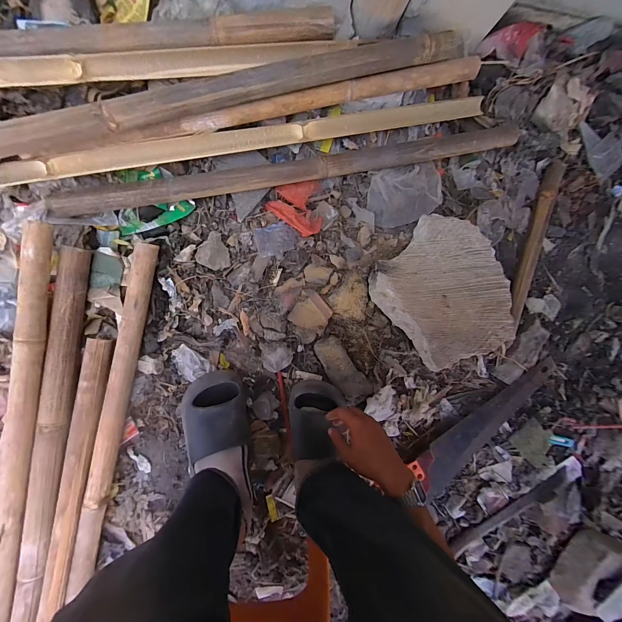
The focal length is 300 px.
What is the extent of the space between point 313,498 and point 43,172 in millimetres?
735

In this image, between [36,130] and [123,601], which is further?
[36,130]

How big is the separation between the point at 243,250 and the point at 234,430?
1.166ft

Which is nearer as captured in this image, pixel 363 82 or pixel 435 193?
pixel 363 82

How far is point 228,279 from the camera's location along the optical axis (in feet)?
2.02

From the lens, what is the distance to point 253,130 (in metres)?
0.57

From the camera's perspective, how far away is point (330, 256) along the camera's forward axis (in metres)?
0.64

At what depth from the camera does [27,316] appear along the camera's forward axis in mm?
499

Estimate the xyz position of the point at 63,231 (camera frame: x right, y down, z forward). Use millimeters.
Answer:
(-458, -146, 555)

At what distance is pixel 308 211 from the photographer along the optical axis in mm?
603

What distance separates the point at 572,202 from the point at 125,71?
955 mm

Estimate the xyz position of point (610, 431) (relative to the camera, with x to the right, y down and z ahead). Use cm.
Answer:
(75.3, 30.4, 75.6)

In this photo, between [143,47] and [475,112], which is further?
[475,112]

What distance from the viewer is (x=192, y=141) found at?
0.56m

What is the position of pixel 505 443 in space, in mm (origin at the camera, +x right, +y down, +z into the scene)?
(470, 321, 725)

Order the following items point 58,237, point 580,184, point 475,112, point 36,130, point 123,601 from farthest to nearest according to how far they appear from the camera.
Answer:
point 580,184
point 475,112
point 58,237
point 36,130
point 123,601

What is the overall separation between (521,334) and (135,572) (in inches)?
30.81

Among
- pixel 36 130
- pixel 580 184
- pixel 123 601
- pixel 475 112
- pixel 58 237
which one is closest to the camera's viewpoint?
pixel 123 601

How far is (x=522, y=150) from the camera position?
2.122 ft

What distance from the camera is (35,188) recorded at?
0.54 m

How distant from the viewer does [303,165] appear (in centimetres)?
59.4

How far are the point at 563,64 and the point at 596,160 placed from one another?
21.2 centimetres

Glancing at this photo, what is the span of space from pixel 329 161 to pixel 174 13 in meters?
0.38
